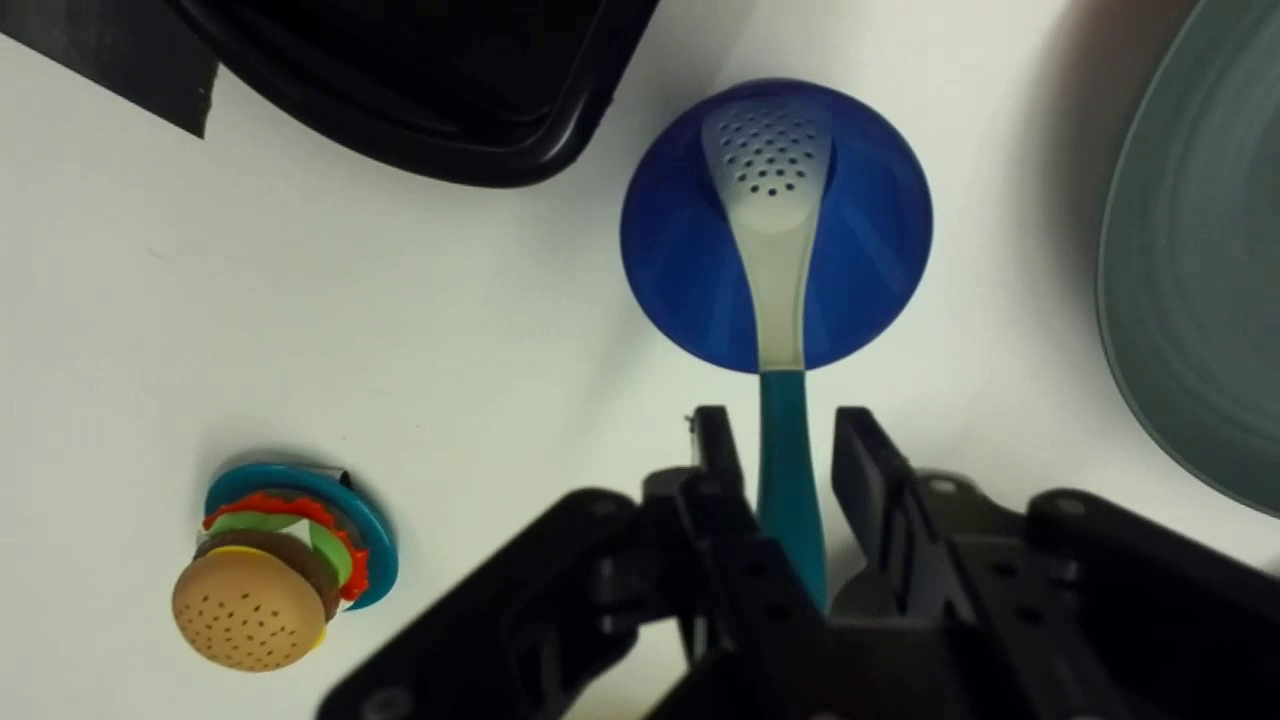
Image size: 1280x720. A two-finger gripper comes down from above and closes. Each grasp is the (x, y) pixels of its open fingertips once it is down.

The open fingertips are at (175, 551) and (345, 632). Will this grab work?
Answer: Yes

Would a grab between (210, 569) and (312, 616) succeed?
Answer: No

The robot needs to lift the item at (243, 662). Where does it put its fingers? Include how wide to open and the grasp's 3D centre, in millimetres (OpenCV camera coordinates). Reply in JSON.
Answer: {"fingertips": [[197, 526], [347, 625]], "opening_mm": 82, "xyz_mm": [-171, 101, 342]}

